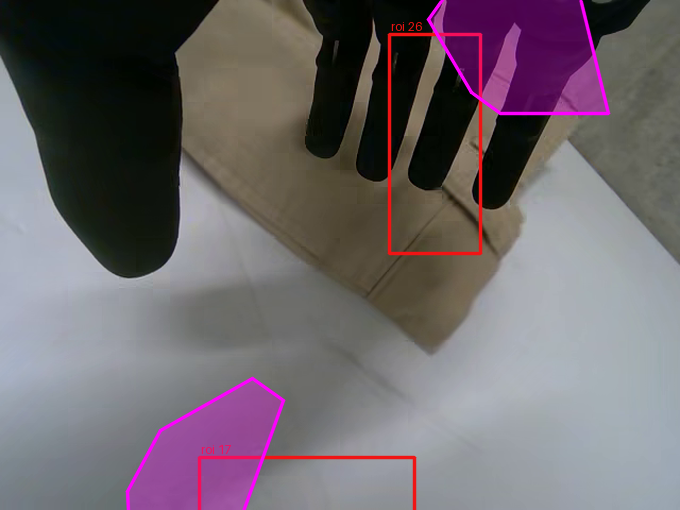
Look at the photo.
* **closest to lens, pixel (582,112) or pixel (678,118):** Pixel (678,118).
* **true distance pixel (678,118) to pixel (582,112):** 10.8cm.
